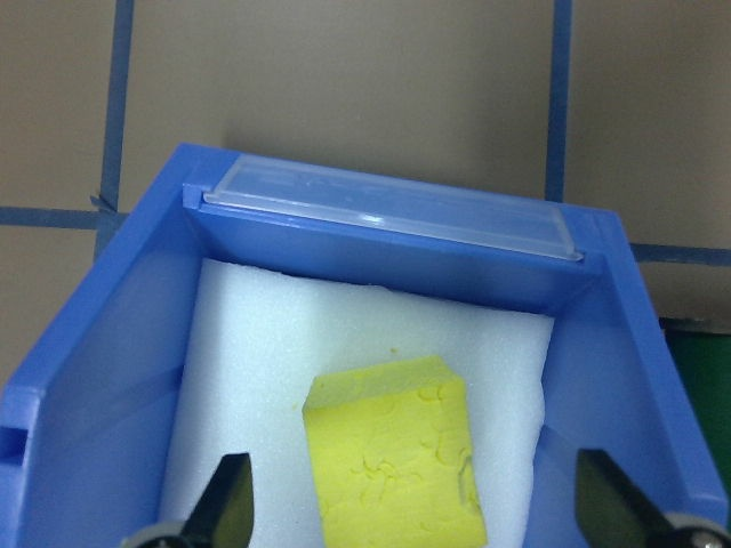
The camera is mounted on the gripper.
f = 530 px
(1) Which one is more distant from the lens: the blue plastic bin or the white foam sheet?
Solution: white foam sheet
